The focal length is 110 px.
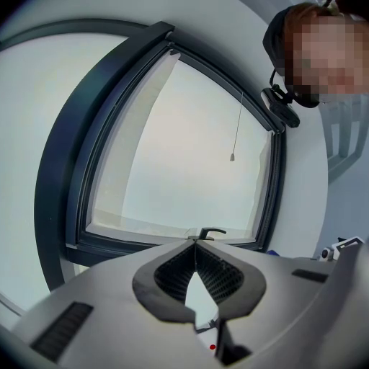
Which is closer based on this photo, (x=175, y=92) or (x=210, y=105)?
(x=175, y=92)

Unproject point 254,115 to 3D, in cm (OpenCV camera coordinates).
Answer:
(40.7, -41.8, 51.1)

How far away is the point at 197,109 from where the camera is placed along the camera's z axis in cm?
38.5

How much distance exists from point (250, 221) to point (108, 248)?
0.662 m

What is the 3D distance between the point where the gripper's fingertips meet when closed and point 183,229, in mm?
306

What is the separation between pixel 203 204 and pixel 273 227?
1.550 feet

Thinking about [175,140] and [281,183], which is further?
[281,183]

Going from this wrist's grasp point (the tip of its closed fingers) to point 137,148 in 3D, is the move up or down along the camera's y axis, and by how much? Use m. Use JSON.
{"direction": "up", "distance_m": 0.164}

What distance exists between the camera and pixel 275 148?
540 millimetres

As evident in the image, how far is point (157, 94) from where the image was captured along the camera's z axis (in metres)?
0.325

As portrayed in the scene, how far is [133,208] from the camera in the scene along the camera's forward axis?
324 mm

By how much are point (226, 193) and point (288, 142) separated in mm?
585

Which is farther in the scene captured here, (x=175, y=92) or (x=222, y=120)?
(x=222, y=120)

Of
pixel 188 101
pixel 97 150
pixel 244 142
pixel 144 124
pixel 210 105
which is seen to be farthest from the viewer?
pixel 244 142

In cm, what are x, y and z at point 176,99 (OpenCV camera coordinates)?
(-3.4, -32.3, 35.2)

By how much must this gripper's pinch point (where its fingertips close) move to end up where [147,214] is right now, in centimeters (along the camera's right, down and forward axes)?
(-14.0, 4.5, 23.3)

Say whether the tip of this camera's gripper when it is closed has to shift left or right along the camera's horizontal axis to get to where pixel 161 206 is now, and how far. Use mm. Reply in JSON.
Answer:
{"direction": "left", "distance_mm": 97}

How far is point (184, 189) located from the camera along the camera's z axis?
383 millimetres

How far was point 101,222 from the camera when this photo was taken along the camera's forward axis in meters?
0.285

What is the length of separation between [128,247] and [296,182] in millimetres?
817

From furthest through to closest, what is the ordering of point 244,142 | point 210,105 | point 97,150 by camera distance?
point 244,142 > point 210,105 > point 97,150

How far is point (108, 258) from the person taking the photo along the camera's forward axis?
0.227 meters

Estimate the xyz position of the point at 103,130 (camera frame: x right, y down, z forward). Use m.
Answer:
(-0.200, -0.130, 0.221)

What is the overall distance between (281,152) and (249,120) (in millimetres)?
287

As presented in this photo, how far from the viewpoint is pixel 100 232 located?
0.840 feet

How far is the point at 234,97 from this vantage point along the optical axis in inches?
17.56

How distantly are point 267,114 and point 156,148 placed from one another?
0.628 m
